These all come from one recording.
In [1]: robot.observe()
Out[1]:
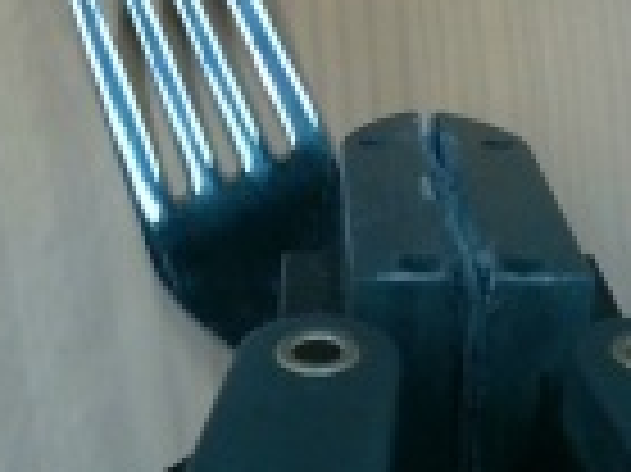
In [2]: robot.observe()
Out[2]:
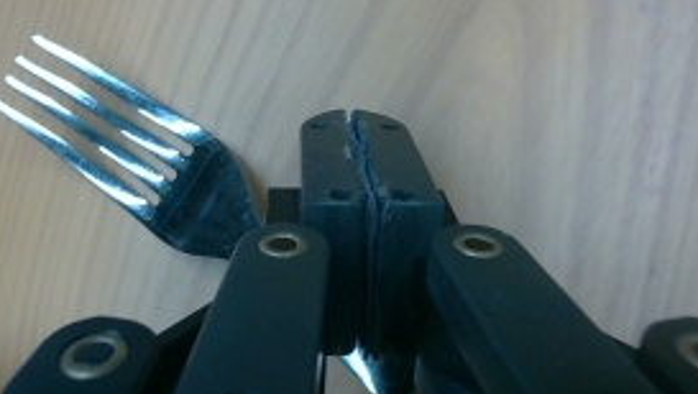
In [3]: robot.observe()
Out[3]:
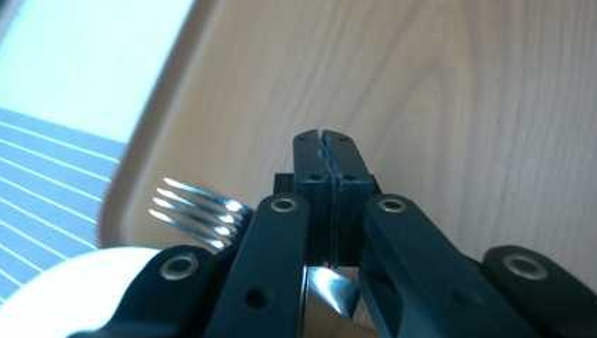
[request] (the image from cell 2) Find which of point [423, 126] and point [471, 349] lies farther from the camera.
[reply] point [423, 126]
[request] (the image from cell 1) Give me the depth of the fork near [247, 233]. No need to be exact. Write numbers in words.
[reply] eleven centimetres
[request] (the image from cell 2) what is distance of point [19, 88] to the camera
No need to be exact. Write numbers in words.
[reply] thirteen centimetres
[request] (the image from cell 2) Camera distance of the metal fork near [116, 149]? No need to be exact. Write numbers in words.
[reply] twelve centimetres
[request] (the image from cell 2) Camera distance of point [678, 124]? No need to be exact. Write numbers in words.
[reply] ten centimetres
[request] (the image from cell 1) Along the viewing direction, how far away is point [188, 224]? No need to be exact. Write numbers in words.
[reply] twelve centimetres
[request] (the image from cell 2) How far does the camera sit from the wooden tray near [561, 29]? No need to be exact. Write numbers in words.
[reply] eleven centimetres
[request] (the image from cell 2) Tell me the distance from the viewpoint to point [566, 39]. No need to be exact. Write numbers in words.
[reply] eleven centimetres
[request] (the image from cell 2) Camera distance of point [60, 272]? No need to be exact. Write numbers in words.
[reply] twelve centimetres
